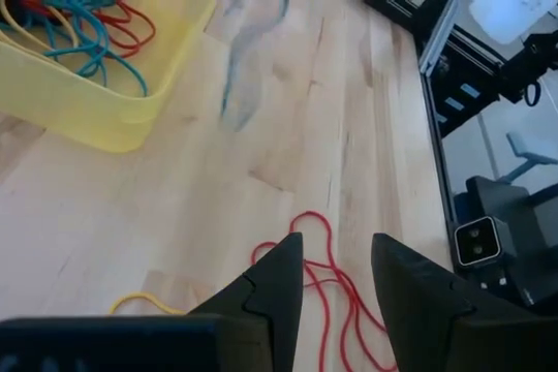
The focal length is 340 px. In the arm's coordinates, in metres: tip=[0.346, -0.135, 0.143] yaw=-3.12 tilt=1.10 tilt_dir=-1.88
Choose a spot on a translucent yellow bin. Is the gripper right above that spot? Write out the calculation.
Translucent yellow bin: pixel (104, 117)
Going straight down, the gripper lands at: (206, 334)
Offset right in the picture ≈ -0.093 m
Offset up in the picture ≈ 0.097 m
Picture right, in the arm's axes = (cos(yaw), sin(yaw)) = (cos(-3.12), sin(-3.12)) = (-1.000, -0.022)
Picture up, in the arm's axes = (-sin(yaw), cos(yaw)) = (0.022, -1.000)
Move = offset right × picture right + offset up × picture up = -0.093 × (-1.000, -0.022) + 0.097 × (0.022, -1.000) = (0.095, -0.095) m
Goal = tip + move = (0.346, -0.135) + (0.095, -0.095) = (0.441, -0.230) m
Distance to move = √(0.095² + (-0.095)²) = 0.134 m
Lined up (within 0.02 m)? 0.134 ≥ 0.02, so no
